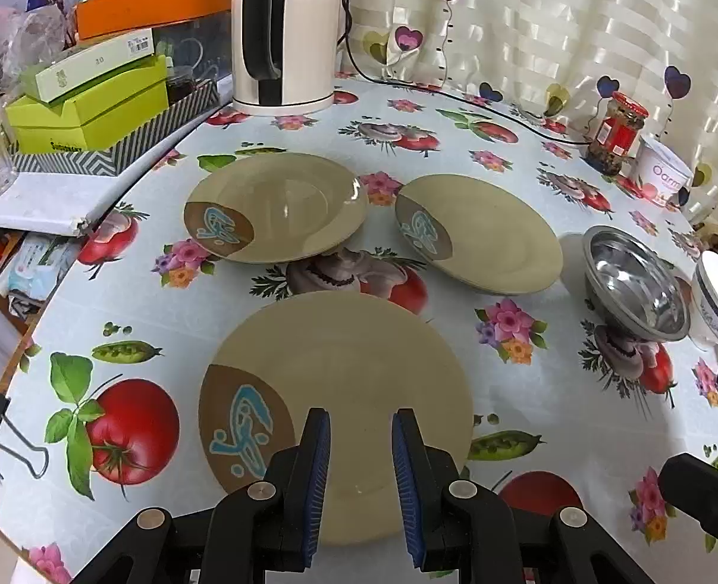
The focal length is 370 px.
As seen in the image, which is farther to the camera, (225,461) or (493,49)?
(493,49)

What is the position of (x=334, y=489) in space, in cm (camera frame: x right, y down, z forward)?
(-1.2, 9.8, 16.3)

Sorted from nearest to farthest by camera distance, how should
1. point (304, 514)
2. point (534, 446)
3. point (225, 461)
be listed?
point (304, 514), point (225, 461), point (534, 446)

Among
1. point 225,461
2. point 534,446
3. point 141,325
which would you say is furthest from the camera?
point 141,325

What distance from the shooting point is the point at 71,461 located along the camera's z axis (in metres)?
0.152

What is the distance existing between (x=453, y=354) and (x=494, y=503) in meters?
0.147

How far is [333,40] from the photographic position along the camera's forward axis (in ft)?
1.305

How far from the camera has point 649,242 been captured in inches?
14.24

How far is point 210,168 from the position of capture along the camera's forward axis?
0.340 m

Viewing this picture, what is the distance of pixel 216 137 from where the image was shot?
386 mm

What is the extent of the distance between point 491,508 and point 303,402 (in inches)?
5.62

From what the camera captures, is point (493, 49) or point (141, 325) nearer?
point (141, 325)

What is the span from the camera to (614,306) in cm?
22.6

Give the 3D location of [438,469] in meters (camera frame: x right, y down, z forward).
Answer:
(0.020, 0.044, 0.083)

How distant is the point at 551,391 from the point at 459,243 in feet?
0.440

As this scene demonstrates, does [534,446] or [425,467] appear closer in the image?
[425,467]

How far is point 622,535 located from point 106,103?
615 millimetres

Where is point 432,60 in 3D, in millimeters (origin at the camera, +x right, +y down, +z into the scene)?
(124, -399, 528)

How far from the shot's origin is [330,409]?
19.3cm

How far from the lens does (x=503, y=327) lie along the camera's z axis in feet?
0.803

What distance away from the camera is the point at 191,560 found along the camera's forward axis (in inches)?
2.30

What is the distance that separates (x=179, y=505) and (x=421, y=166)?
365mm

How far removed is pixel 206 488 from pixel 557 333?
0.256 meters
